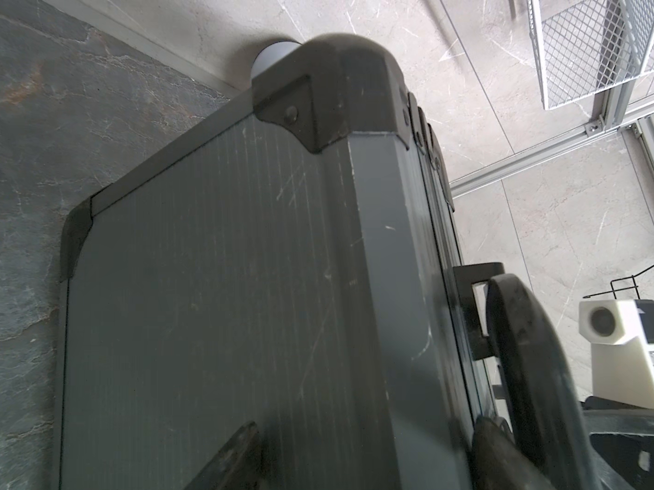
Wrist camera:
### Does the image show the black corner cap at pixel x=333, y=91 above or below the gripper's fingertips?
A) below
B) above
B) above

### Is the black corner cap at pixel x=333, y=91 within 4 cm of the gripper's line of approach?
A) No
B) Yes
A) No

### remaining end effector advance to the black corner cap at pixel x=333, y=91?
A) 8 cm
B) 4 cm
B) 4 cm

